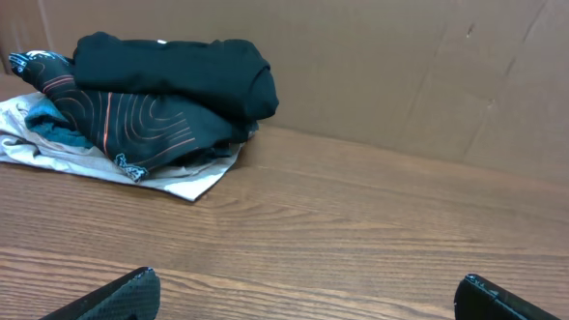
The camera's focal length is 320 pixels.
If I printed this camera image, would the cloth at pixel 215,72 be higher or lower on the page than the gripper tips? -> The cloth at pixel 215,72 is higher in the camera image.
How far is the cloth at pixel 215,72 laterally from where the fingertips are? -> My estimate is 0.115 metres left.
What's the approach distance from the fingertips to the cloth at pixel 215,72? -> 0.329 metres or so.
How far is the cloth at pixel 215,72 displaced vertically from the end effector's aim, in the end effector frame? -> 0.016 metres up in the tool frame.
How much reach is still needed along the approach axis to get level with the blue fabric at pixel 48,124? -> Around 0.265 metres to go.
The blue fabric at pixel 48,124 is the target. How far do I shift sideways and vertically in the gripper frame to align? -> Go 0.292 metres left and 0.030 metres down.
